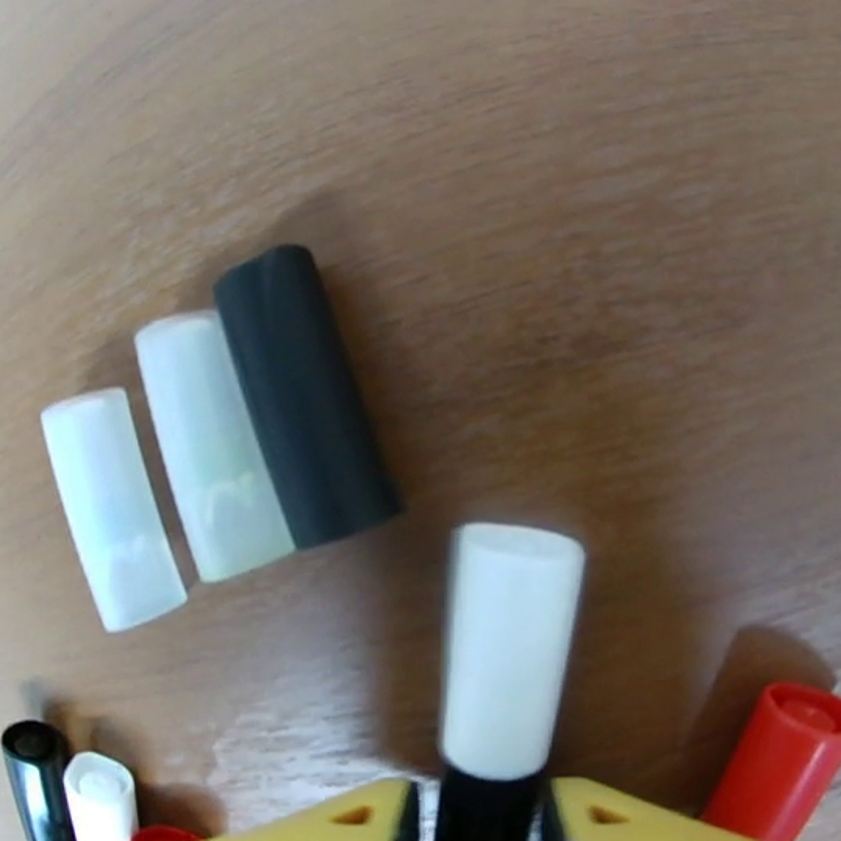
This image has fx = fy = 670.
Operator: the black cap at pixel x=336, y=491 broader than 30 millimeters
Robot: No.
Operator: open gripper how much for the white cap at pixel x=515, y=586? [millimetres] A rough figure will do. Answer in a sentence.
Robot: It measures about 16 millimeters.
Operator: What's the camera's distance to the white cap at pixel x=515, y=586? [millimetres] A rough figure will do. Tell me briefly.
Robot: Depth: 79 millimeters.
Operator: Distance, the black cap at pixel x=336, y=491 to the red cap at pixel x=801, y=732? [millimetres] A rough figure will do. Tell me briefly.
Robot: Best guess: 69 millimeters.
